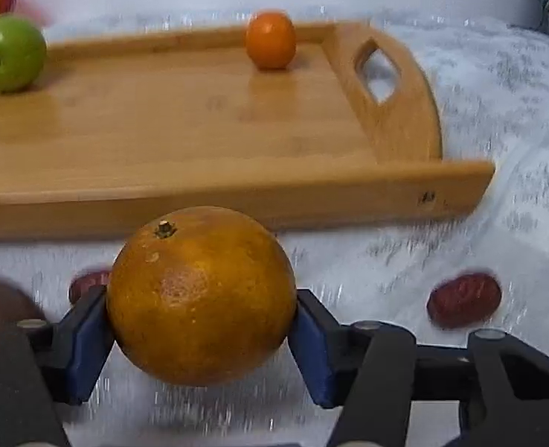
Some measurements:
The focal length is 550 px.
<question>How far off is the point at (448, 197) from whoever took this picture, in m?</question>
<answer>0.230 metres.</answer>
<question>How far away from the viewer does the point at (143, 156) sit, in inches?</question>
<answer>11.1 inches.</answer>
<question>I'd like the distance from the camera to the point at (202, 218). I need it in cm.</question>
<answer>13.1 centimetres.</answer>
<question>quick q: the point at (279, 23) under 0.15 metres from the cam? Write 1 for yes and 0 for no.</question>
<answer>0</answer>
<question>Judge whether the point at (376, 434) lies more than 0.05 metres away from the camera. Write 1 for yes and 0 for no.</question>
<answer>1</answer>
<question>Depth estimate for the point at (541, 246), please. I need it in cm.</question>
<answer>22.7 centimetres.</answer>
